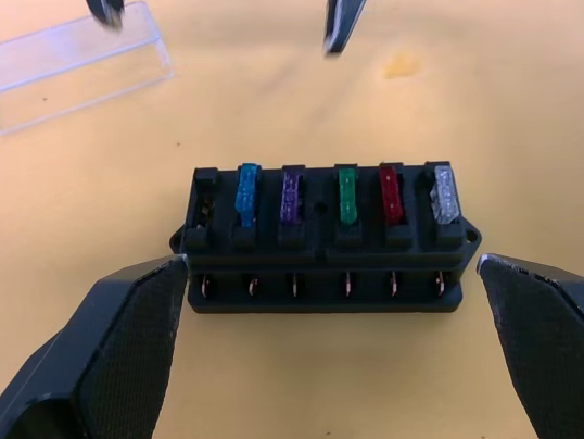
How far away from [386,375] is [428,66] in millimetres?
144

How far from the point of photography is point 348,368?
13.2cm

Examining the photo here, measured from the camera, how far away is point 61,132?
20.0 centimetres

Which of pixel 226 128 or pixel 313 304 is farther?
pixel 226 128

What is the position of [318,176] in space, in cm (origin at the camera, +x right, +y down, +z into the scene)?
(0.9, -1.4, 14.0)

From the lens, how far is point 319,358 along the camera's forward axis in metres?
0.135

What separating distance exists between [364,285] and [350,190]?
0.032 metres

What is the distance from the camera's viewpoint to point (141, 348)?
0.238 feet

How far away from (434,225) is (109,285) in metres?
0.093

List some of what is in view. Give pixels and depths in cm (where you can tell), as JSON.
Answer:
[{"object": "see-through colourless cover", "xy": [61, 66]}, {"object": "black fuse box", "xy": [321, 241], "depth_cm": 12.9}]

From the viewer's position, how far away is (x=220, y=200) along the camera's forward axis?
140 mm

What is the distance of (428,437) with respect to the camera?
0.117 meters

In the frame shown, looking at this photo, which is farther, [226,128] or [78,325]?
[226,128]

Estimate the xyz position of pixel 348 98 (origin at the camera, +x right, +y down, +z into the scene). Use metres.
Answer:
(0.026, -0.055, 0.196)

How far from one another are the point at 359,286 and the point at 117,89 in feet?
0.511

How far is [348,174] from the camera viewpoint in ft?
0.435

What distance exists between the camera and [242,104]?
0.199m

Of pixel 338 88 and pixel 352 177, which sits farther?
pixel 338 88
